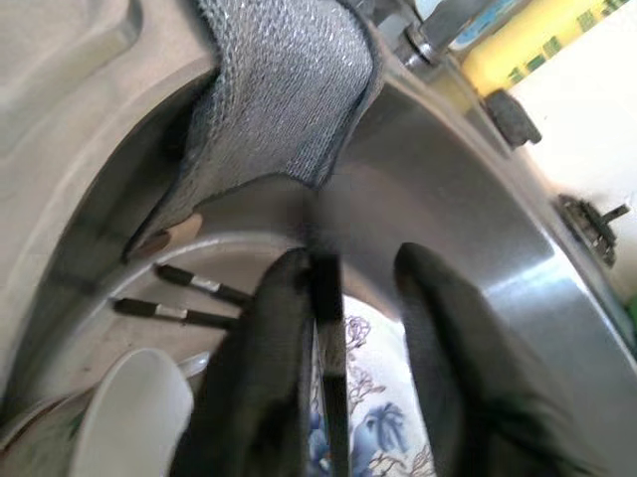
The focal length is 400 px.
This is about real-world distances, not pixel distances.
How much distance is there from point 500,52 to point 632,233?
0.200m

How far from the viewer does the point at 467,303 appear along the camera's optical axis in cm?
7.2

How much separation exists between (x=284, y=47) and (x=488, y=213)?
0.220 meters

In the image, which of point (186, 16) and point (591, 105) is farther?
point (591, 105)

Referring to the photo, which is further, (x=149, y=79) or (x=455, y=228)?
(x=455, y=228)

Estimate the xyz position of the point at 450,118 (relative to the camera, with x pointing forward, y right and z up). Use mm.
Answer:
(274, 90, 77)

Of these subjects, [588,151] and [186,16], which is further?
[588,151]

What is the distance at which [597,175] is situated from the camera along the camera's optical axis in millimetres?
356

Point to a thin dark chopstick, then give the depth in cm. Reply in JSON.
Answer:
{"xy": [331, 388], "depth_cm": 9.6}

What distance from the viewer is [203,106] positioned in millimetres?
114

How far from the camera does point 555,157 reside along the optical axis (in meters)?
0.367

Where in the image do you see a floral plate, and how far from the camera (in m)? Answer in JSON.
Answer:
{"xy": [382, 437], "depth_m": 0.285}

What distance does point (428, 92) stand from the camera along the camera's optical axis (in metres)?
0.259

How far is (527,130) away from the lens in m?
0.346

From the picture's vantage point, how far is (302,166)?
8.37 inches

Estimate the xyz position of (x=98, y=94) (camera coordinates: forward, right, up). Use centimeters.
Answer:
(7.9, -4.3, 2.7)

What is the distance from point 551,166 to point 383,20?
211 mm

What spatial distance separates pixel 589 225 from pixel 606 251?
0.086ft

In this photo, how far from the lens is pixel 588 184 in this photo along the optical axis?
0.361 m
